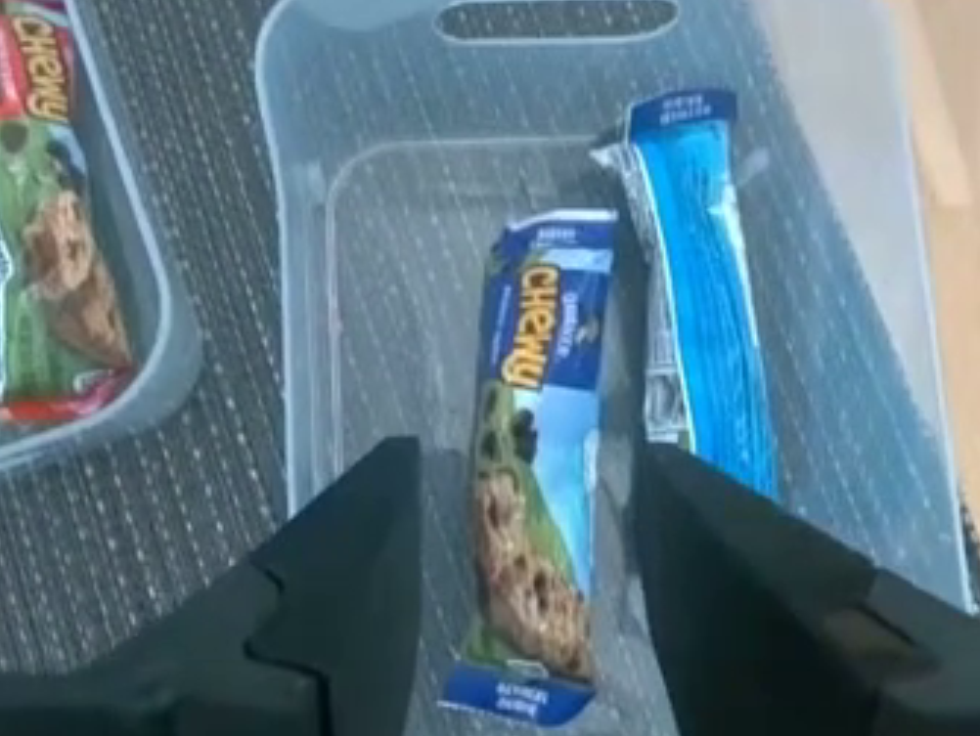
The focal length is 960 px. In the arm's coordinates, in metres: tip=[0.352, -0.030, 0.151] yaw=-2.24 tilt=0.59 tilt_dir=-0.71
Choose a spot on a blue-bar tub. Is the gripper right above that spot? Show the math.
Blue-bar tub: at (884, 200)
Going straight down, the gripper lands at: (464, 540)
Offset right in the picture ≈ 0.127 m
Offset up in the picture ≈ 0.100 m
Picture right, in the arm's axes = (cos(yaw), sin(yaw)) = (cos(-2.24), sin(-2.24)) = (-0.620, -0.784)
Picture up, in the arm's axes = (-sin(yaw), cos(yaw)) = (0.784, -0.620)
Move = offset right × picture right + offset up × picture up = 0.127 × (-0.620, -0.784) + 0.100 × (0.784, -0.620) = (0.000, -0.162) m
New position = tip + move = (0.352, -0.030) + (0.000, -0.162) = (0.352, -0.192) m
Distance to move = √(0.000² + (-0.162)²) = 0.162 m
Lined up (within 0.02 m)? 0.162 ≥ 0.02, so no
